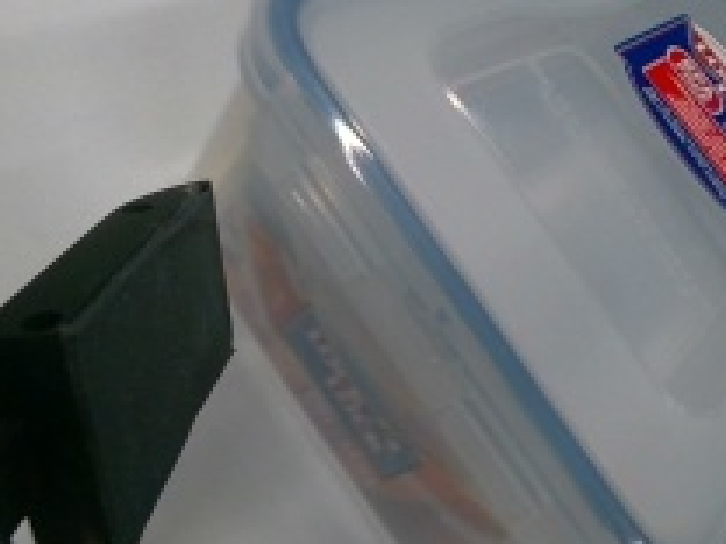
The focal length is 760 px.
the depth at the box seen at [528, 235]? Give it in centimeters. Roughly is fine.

About 12 centimeters.

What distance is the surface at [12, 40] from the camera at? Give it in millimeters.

The camera is 172 millimeters from the surface at [12, 40].

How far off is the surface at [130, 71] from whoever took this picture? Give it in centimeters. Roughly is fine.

18 centimeters from the camera.

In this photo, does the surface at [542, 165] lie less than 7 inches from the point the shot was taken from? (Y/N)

Y

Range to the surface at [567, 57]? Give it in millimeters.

145 millimeters.

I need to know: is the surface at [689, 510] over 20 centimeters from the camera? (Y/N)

N

